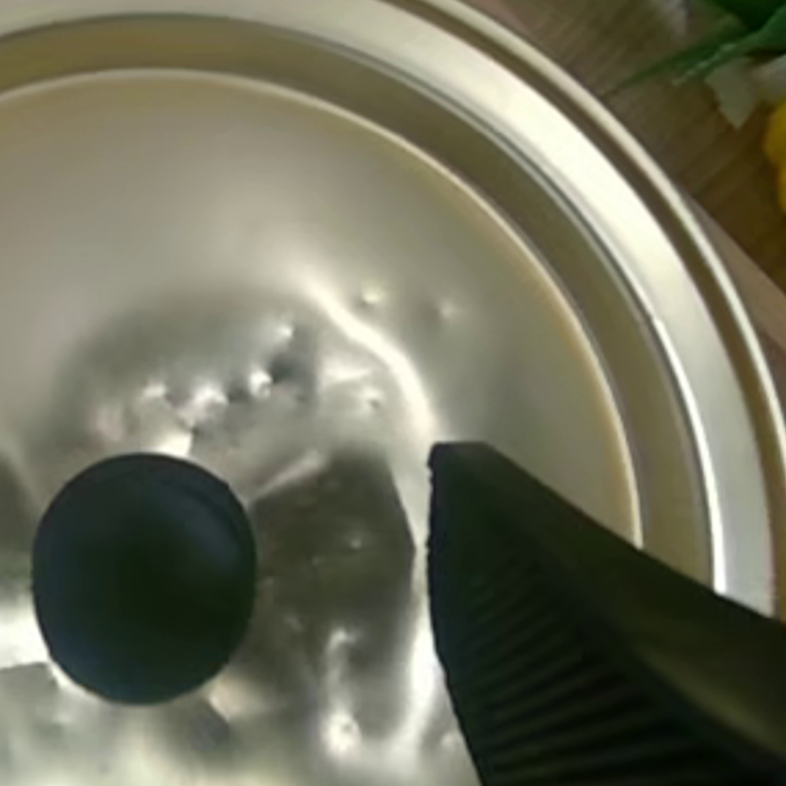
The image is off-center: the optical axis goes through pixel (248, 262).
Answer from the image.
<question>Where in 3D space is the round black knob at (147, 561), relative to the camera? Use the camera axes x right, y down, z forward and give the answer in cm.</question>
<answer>-1.2, 3.5, 12.3</answer>
